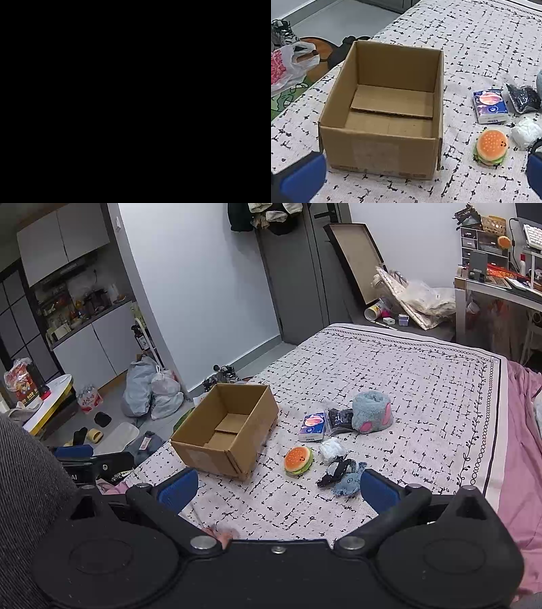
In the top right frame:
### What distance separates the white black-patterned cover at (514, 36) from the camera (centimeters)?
About 76.8 cm from the camera.

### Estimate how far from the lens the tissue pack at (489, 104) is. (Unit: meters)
The depth is 0.533 m.

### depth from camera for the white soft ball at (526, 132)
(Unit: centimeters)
Somewhere near 47.4 cm.

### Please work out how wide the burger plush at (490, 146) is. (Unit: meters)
I'd put it at 0.049 m.

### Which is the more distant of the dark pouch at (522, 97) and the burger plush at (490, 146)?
Farther: the dark pouch

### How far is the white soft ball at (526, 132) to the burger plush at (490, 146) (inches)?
Approximately 2.7 in.

